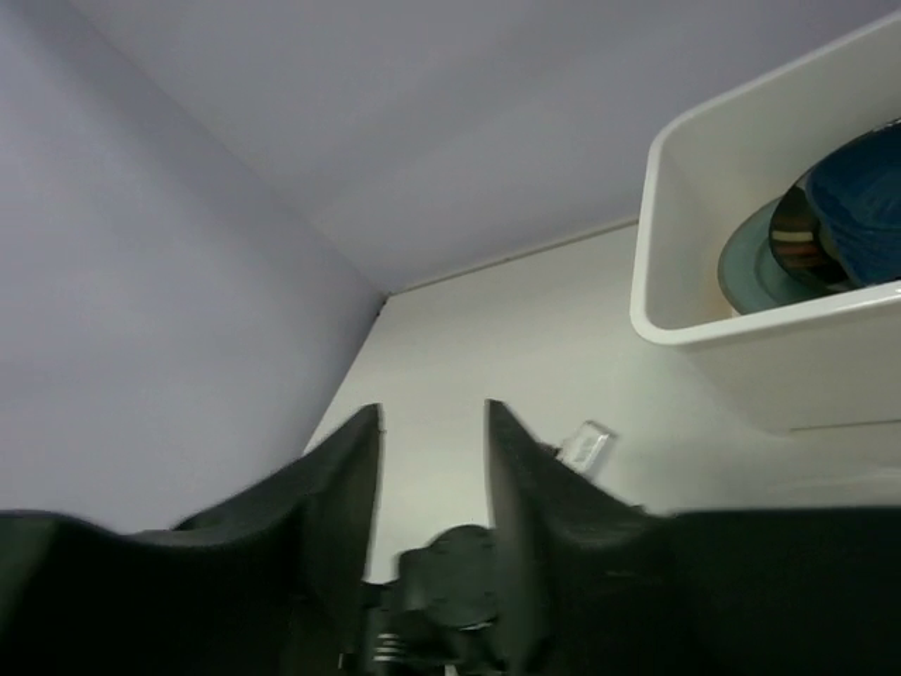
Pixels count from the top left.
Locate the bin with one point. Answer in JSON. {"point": [677, 213]}
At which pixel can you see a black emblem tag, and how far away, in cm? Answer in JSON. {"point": null, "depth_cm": null}
